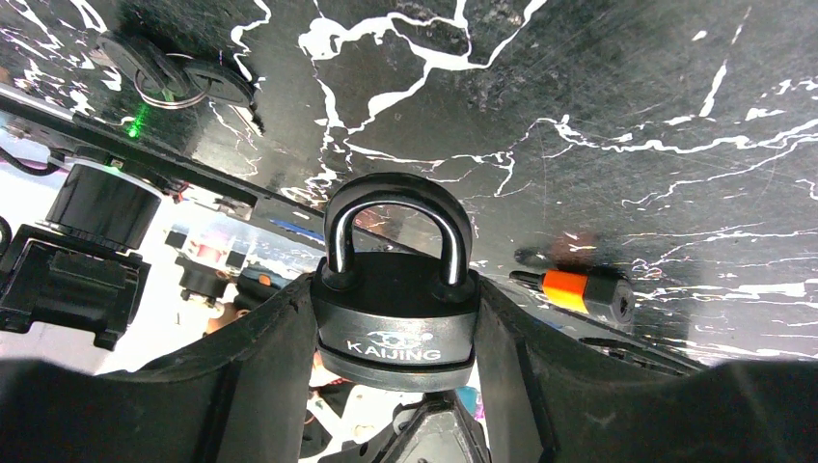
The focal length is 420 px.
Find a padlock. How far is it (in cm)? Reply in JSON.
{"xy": [395, 301], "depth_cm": 13.2}
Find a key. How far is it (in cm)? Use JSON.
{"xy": [231, 91], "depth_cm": 14.8}
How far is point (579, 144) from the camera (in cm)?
12.6
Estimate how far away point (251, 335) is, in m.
0.089
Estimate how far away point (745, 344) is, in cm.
30.2
